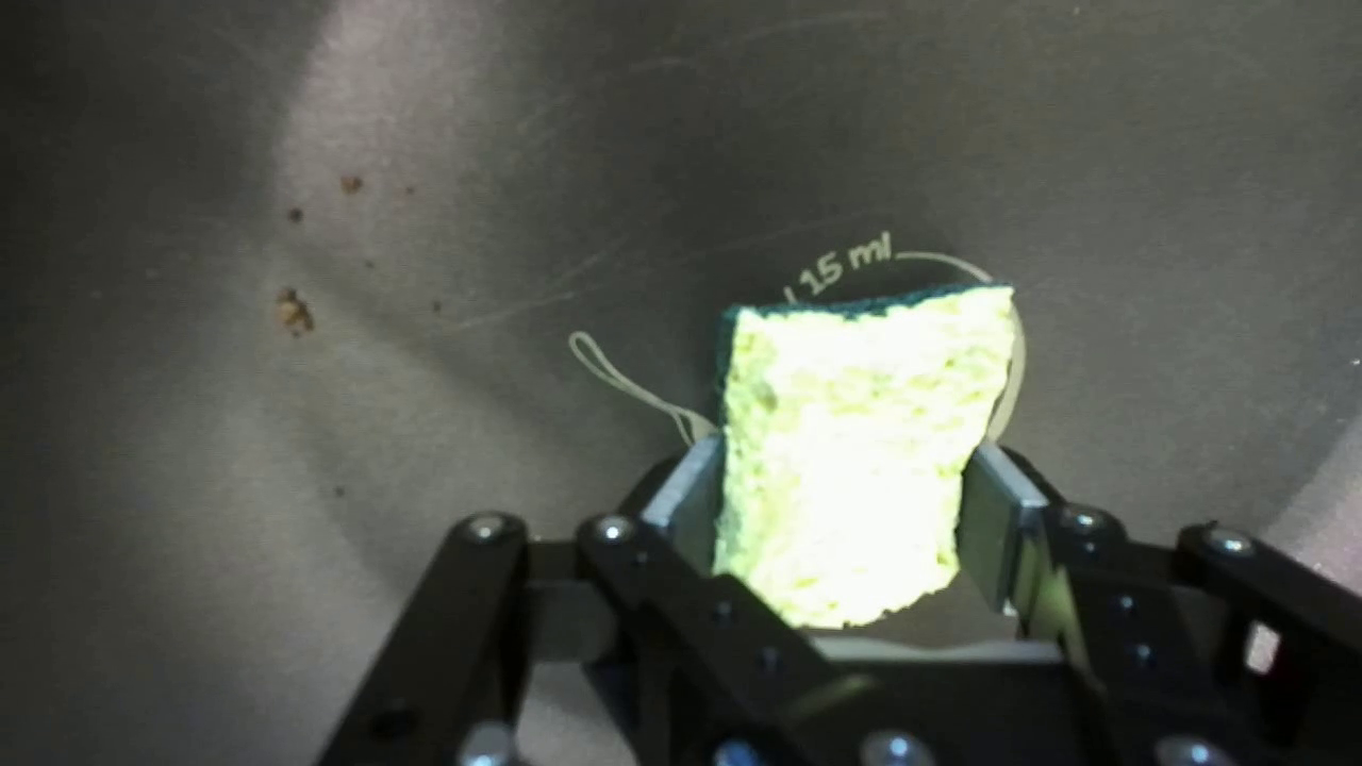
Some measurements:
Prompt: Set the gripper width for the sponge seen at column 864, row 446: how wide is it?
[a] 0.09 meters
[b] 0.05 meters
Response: b

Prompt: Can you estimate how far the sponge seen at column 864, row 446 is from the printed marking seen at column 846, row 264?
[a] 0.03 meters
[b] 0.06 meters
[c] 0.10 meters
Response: a

